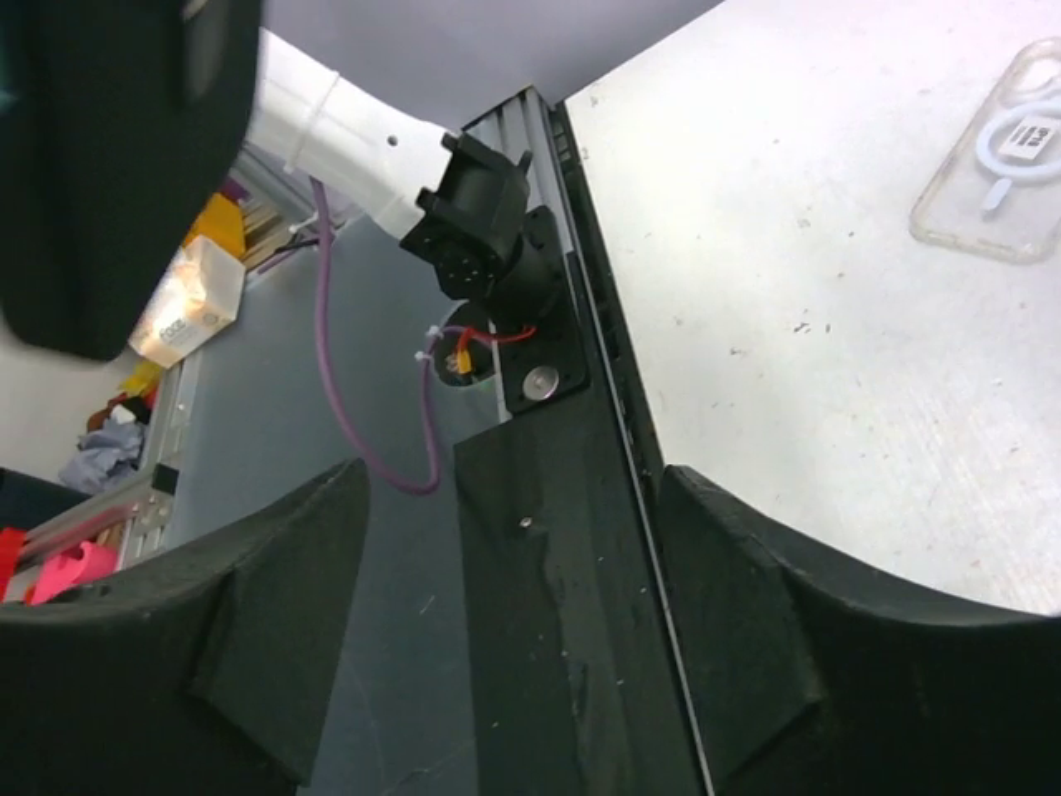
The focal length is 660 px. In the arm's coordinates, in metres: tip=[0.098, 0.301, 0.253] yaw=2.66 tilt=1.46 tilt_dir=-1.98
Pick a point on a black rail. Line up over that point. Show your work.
Black rail: pixel (564, 548)
Going straight down, the gripper lands at: (514, 477)
Gap right in the picture ≈ -0.121 m (as if seen from straight overhead; perspective puts the point's pixel right of the landing spot)
Gap up in the picture ≈ 0.083 m (as if seen from straight overhead; perspective puts the point's pixel below the landing spot)
Picture right, in the arm's axes = (cos(yaw), sin(yaw)) = (cos(2.66), sin(2.66)) = (-0.886, 0.463)
Picture up, in the arm's axes = (-sin(yaw), cos(yaw)) = (-0.463, -0.886)
Move = gap right * picture right + gap up * picture up = -0.121 * (-0.886, 0.463) + 0.083 * (-0.463, -0.886) = (0.069, -0.130) m
New position = tip + move = (0.098, 0.301) + (0.069, -0.130) = (0.167, 0.171) m
Length of the move = sqrt(0.069^2 + (-0.130)^2) = 0.147 m
Lined up before moving (within 0.02 m)? 0.147 >= 0.02, so no
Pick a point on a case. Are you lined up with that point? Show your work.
Case: pixel (1010, 150)
Going straight down, the gripper lands at: (514, 477)
Gap right in the picture ≈ 0.193 m
Gap up in the picture ≈ 0.269 m
Picture right, in the arm's axes = (cos(yaw), sin(yaw)) = (cos(2.66), sin(2.66)) = (-0.886, 0.463)
Picture up, in the arm's axes = (-sin(yaw), cos(yaw)) = (-0.463, -0.886)
Move = gap right * picture right + gap up * picture up = 0.193 * (-0.886, 0.463) + 0.269 * (-0.463, -0.886) = (-0.296, -0.149) m
New position = tip + move = (0.098, 0.301) + (-0.296, -0.149) = (-0.198, 0.152) m
Length of the move = sqrt((-0.296)^2 + (-0.149)^2) = 0.331 m
Lined up (within 0.02 m)? 0.331 >= 0.02, so no
